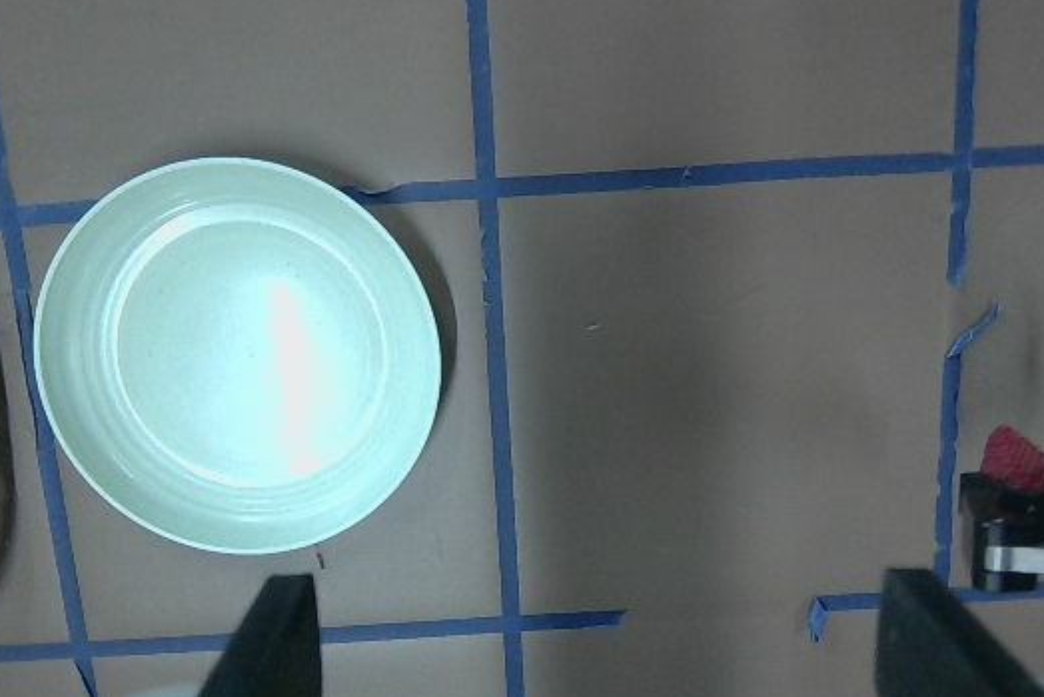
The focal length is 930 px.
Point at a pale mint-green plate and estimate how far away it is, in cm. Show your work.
Position in the image: (240, 358)
Edges: (34, 355), (438, 355)
Size in the image = 438 - 34 = 404 px
Real size: about 19.8 cm
Distance = focal length * real size / size in the image = 930 * 19.8 / 404 = 45.6 cm
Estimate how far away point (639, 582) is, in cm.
51.2
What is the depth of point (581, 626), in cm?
51.7
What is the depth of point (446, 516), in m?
0.502
